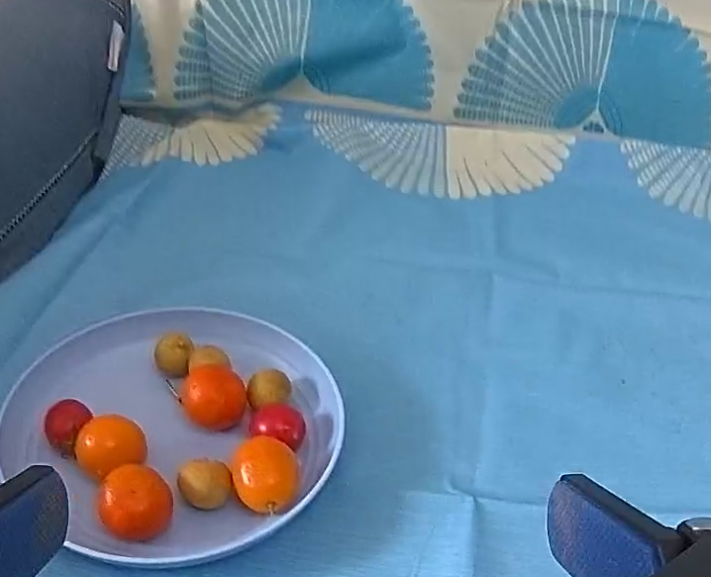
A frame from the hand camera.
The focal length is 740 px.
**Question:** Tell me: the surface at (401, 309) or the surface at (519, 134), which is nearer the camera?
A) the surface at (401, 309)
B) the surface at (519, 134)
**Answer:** A) the surface at (401, 309)

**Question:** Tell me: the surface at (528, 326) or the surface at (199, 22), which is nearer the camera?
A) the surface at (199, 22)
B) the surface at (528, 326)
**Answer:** B) the surface at (528, 326)

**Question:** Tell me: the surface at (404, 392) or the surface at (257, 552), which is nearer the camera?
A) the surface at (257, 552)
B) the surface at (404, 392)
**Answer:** A) the surface at (257, 552)

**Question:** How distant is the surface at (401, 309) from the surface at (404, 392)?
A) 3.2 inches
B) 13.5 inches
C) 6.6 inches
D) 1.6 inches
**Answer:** A) 3.2 inches

